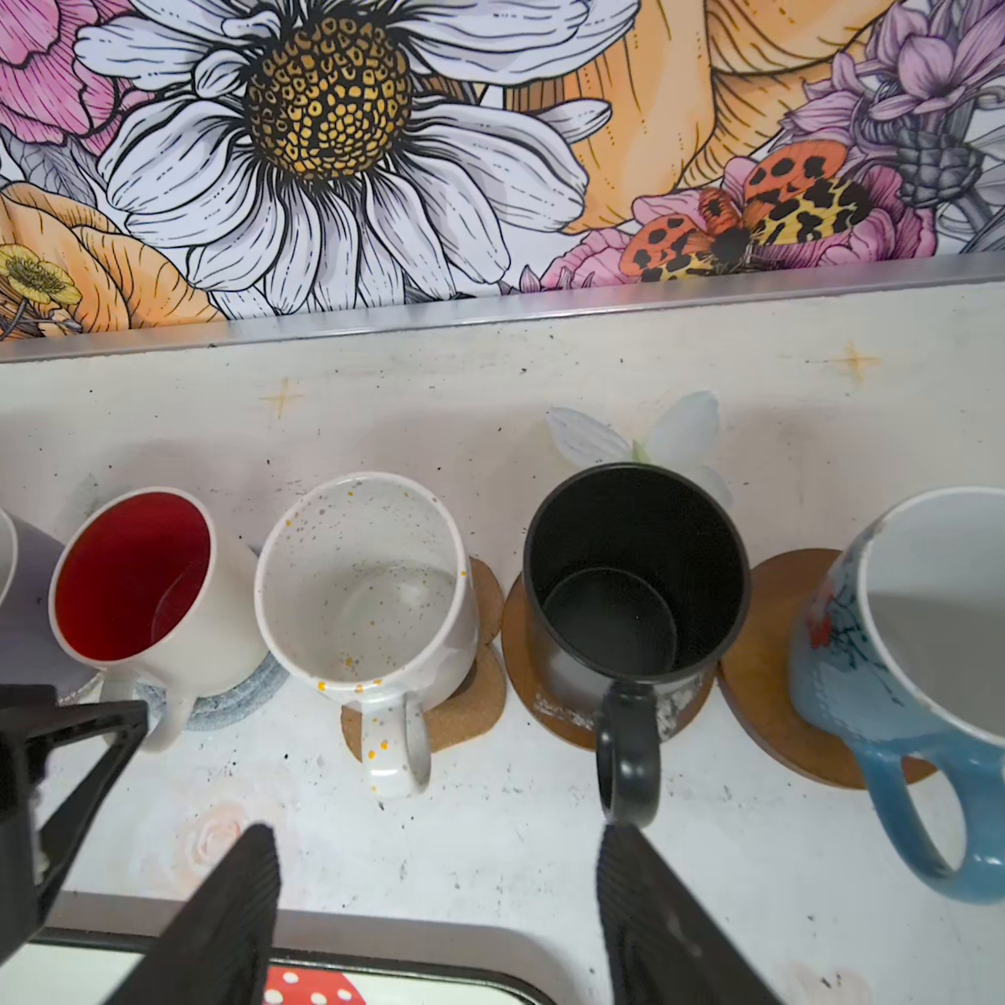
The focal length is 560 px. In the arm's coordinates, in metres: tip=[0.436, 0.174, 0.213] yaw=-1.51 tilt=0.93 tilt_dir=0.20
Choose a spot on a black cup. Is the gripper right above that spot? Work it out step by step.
Black cup: pixel (635, 570)
Going straight down, the gripper lands at: (504, 832)
Offset right in the picture: about 0.075 m
Offset up in the picture: about 0.113 m
Picture right, in the arm's axes = (cos(yaw), sin(yaw)) = (cos(-1.51), sin(-1.51)) = (0.061, -0.998)
Picture up, in the arm's axes = (-sin(yaw), cos(yaw)) = (0.998, 0.061)
Move = offset right * picture right + offset up * picture up = 0.075 * (0.061, -0.998) + 0.113 * (0.998, 0.061) = (0.117, -0.068) m
Goal = tip + move = (0.436, 0.174) + (0.117, -0.068) = (0.553, 0.106) m
Length of the move = sqrt(0.117^2 + (-0.068)^2) = 0.135 m
Lined up (within 0.02 m)? 0.135 >= 0.02, so no
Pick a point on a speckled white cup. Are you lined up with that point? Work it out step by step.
Speckled white cup: pixel (400, 612)
Going straight down, the gripper lands at: (504, 832)
Offset right in the picture: about -0.052 m
Offset up in the picture: about 0.103 m
Picture right, in the arm's axes = (cos(yaw), sin(yaw)) = (cos(-1.51), sin(-1.51)) = (0.061, -0.998)
Picture up, in the arm's axes = (-sin(yaw), cos(yaw)) = (0.998, 0.061)
Move = offset right * picture right + offset up * picture up = -0.052 * (0.061, -0.998) + 0.103 * (0.998, 0.061) = (0.100, 0.058) m
Goal = tip + move = (0.436, 0.174) + (0.100, 0.058) = (0.536, 0.232) m
Length of the move = sqrt(0.100^2 + 0.058^2) = 0.116 m
Lined up (within 0.02 m)? 0.116 >= 0.02, so no
